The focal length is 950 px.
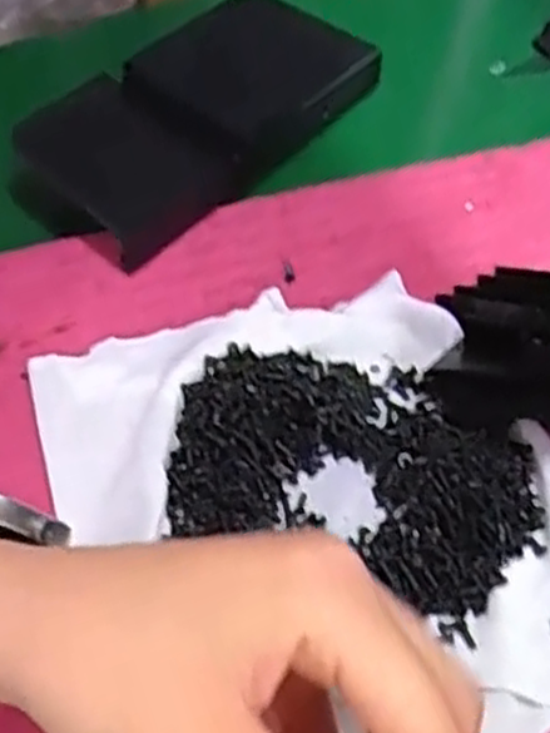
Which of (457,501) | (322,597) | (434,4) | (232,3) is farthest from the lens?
(434,4)

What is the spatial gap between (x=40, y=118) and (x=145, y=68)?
47 millimetres

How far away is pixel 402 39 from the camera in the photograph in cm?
51.3

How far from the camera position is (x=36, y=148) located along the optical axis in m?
0.395

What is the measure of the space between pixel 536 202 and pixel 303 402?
148 millimetres

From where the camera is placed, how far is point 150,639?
195 mm

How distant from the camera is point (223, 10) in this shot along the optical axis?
436 millimetres

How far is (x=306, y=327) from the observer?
0.335 m

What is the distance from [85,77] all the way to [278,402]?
172 millimetres

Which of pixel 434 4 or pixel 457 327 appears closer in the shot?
pixel 457 327

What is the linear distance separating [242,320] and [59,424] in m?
0.074

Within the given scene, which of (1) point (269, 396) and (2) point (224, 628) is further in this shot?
(1) point (269, 396)

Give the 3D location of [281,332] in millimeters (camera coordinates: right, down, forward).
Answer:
(2, -11, 334)

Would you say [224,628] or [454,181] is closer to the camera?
[224,628]

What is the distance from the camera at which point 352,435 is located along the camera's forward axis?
31.6cm

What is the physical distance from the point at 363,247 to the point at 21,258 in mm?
129

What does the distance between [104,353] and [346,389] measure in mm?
85

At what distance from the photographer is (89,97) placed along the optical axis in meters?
0.390

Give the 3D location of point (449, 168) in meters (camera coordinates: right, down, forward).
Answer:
(0.071, -0.079, 0.396)

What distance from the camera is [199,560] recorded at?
20.5 centimetres

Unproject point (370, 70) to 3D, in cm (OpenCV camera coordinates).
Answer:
(4.1, -12.7, 43.0)

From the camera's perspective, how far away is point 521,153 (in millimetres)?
411

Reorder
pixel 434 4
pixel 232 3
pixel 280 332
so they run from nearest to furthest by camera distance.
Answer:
pixel 280 332 → pixel 232 3 → pixel 434 4
